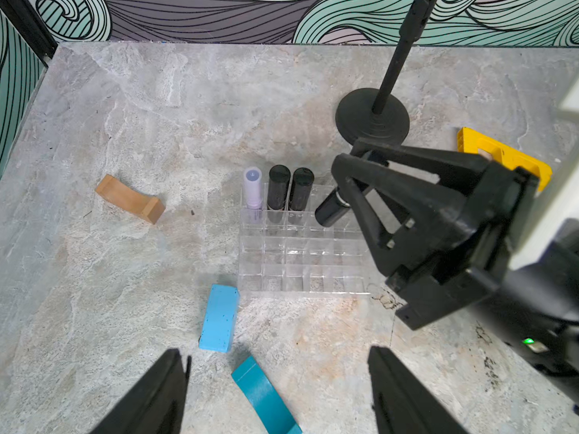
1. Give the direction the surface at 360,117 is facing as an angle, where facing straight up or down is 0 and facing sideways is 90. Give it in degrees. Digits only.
13
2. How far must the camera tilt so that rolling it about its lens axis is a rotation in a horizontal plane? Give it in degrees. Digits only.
25
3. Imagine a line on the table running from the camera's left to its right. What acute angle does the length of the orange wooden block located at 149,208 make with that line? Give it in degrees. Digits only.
23
